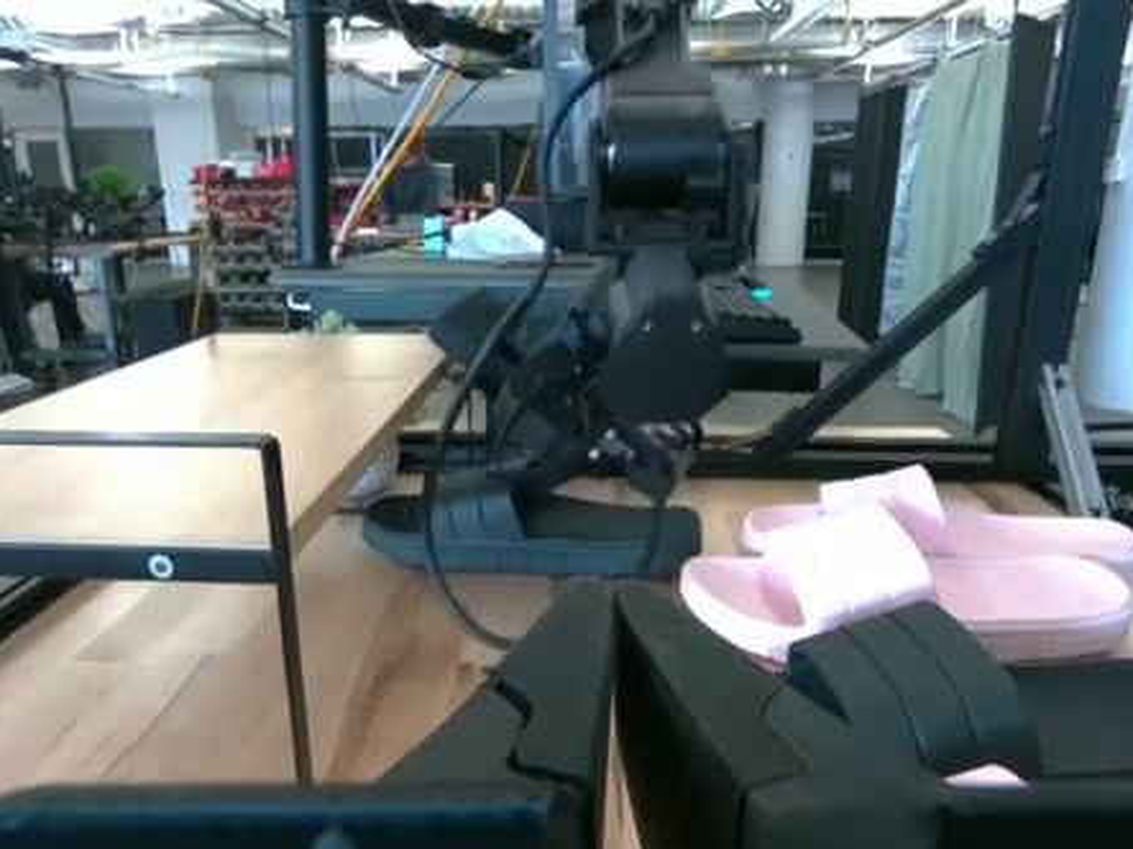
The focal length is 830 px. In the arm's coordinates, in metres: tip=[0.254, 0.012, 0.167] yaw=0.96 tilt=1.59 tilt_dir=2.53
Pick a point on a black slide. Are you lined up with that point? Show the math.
Black slide: pixel (1116, 717)
Going straight down, the gripper lands: below the image
Gap right in the image ≈ 0.252 m
Gap up in the image ≈ 0.218 m
Image right, in the arm's axes = (cos(yaw), sin(yaw)) = (cos(0.96), sin(0.96)) = (0.574, 0.819)
Image up, in the arm's axes = (-sin(yaw), cos(yaw)) = (-0.819, 0.574)
Move = gap right × image right + gap up × image up = 0.252 × (0.574, 0.819) + 0.218 × (-0.819, 0.574) = (-0.034, 0.332) m
Target = tip + move = (0.254, 0.012) + (-0.034, 0.332) = (0.220, 0.344) m
Length of the move = √((-0.034)² + 0.332²) = 0.334 m
Lined up (within 0.02 m)? 0.334 ≥ 0.02, so no
